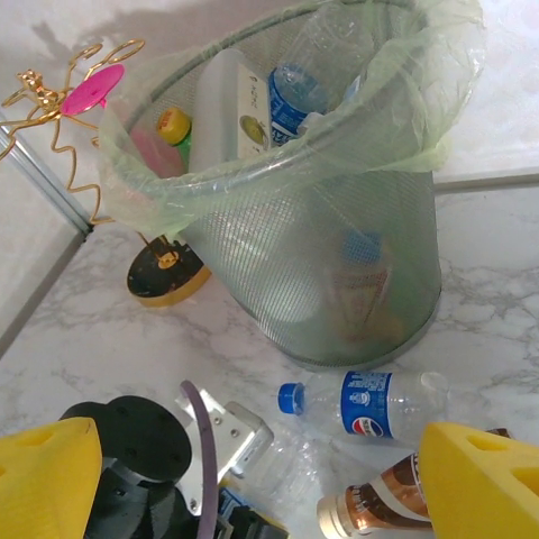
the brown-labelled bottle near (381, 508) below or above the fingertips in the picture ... below
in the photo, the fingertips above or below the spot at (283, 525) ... above
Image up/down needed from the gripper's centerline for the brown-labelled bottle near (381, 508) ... down
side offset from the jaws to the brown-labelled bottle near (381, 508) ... 0.093 meters to the right
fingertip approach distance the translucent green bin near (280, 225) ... 0.215 meters
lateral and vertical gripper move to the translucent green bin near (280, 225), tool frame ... 0.013 meters to the right, 0.023 meters down
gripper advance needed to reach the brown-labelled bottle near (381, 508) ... 0.162 meters
